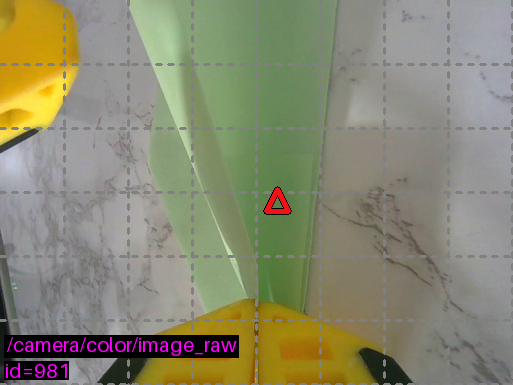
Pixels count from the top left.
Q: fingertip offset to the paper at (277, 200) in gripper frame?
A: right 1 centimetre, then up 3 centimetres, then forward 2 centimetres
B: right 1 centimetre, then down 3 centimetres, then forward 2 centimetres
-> A
